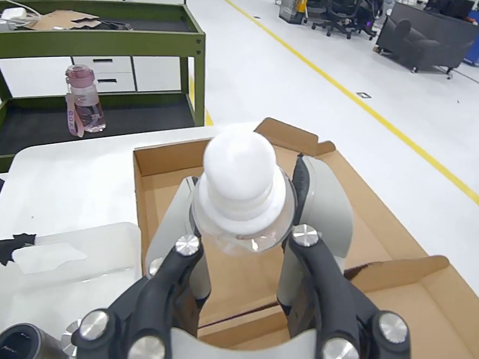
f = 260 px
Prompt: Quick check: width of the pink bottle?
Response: 3.9 inches.

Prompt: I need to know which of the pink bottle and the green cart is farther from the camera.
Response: The pink bottle.

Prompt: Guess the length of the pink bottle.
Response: 8.9 inches.

